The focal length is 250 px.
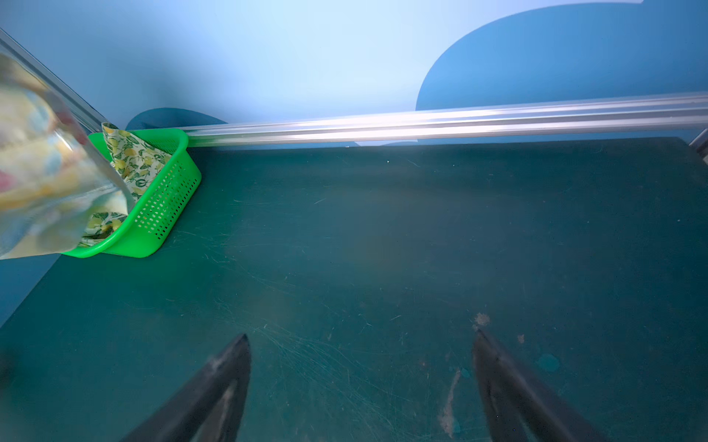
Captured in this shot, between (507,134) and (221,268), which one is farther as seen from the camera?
(221,268)

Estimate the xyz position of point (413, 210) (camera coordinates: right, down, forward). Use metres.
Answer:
(0.099, -0.004, 0.407)

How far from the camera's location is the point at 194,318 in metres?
0.390

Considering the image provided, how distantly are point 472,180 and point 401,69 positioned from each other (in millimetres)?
199

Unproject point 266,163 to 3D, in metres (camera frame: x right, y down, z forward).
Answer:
(-0.196, -0.103, 0.558)

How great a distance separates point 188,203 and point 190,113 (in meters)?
0.181

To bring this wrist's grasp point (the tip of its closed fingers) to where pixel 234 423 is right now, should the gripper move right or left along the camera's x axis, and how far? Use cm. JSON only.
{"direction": "left", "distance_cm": 4.1}

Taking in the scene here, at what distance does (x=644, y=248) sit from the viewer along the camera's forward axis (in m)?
0.303

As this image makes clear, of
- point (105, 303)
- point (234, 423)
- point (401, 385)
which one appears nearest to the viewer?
point (234, 423)

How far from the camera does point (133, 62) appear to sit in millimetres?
465

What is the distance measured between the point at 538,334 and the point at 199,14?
596 millimetres

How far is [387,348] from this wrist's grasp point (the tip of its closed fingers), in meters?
0.241

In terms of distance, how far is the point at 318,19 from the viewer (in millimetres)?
327

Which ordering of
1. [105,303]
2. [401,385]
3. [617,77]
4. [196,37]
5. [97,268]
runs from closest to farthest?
[401,385], [617,77], [196,37], [105,303], [97,268]

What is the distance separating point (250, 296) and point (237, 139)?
305 mm

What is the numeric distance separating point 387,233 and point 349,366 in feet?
0.594

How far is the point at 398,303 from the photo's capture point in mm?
333

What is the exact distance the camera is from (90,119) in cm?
59.0

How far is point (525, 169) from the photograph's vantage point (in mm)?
399

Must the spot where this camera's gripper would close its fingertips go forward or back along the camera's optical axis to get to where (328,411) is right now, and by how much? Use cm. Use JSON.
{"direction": "forward", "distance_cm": 19.1}

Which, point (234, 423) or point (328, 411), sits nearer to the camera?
point (234, 423)

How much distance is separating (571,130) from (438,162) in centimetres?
18.2

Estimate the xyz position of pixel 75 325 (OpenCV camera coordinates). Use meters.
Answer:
(-0.488, 0.186, 0.435)

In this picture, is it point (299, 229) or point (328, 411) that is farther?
point (299, 229)

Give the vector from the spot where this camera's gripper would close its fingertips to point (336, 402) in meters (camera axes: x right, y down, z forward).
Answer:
(-0.020, 0.157, 0.194)

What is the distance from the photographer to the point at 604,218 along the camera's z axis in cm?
33.2

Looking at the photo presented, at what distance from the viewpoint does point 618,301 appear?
0.280 metres
